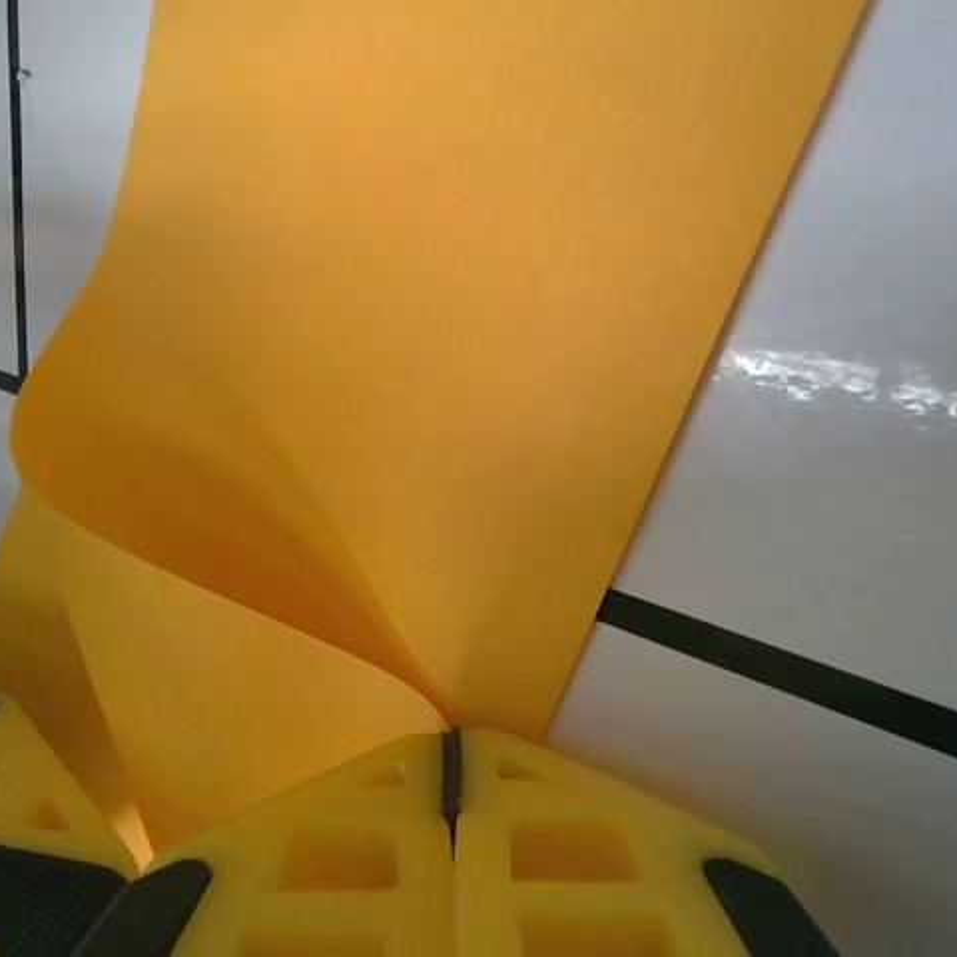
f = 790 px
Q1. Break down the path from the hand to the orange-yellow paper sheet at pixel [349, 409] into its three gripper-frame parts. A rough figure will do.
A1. Estimate: 1 centimeter left, 4 centimeters up and 3 centimeters forward.

